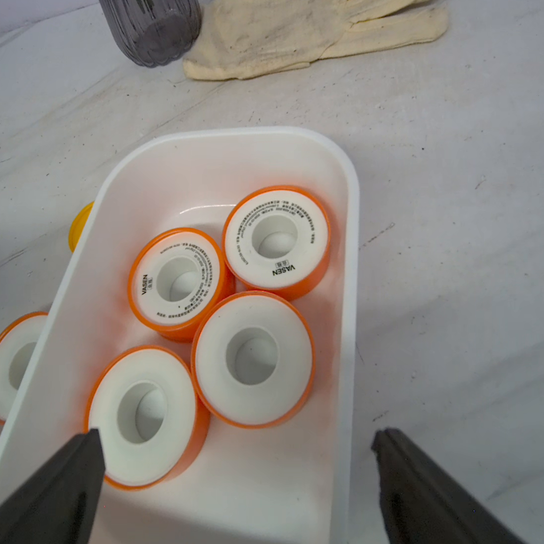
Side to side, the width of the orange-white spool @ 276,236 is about 7 centimeters.
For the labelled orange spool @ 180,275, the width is 7 centimeters.
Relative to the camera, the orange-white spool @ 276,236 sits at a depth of 23 centimeters.
